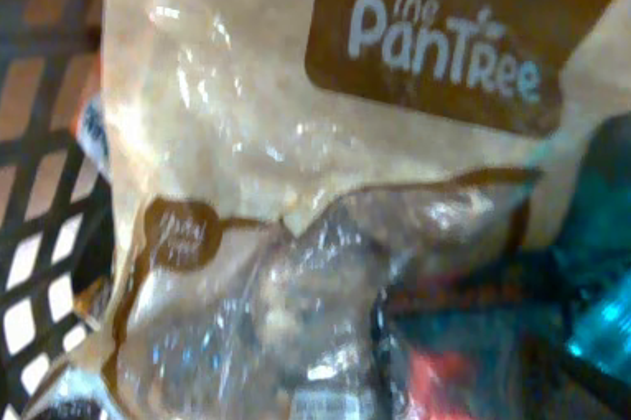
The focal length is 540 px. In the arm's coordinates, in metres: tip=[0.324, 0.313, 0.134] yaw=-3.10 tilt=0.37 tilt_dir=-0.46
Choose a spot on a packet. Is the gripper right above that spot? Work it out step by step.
Packet: pixel (384, 35)
Where the gripper would land: (321, 246)
Gap right in the image ≈ 0.013 m
Gap up in the image ≈ 0.056 m
Image right, in the arm's axes = (cos(yaw), sin(yaw)) = (cos(-3.10), sin(-3.10)) = (-0.999, -0.042)
Image up, in the arm's axes = (-sin(yaw), cos(yaw)) = (0.042, -0.999)
Move = gap right * image right + gap up * image up = 0.013 * (-0.999, -0.042) + 0.056 * (0.042, -0.999) = (-0.011, -0.056) m
New position = tip + move = (0.324, 0.313) + (-0.011, -0.056) = (0.313, 0.257) m
Length of the move = sqrt((-0.011)^2 + (-0.056)^2) = 0.057 m
Lined up (within 0.02 m)? 0.057 >= 0.02, so no
